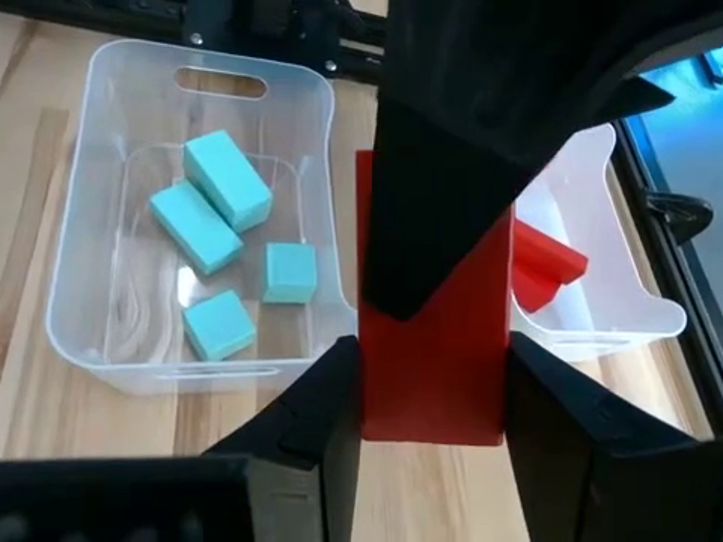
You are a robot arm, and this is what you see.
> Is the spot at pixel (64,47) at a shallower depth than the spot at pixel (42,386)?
No
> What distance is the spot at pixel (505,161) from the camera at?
The spot at pixel (505,161) sits about 7.1 centimetres away.
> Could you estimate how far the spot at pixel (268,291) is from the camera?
It's about 30.3 centimetres away.
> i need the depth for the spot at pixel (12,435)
Depth: 25.3 centimetres.
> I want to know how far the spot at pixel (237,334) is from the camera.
I'd say 27.7 centimetres.
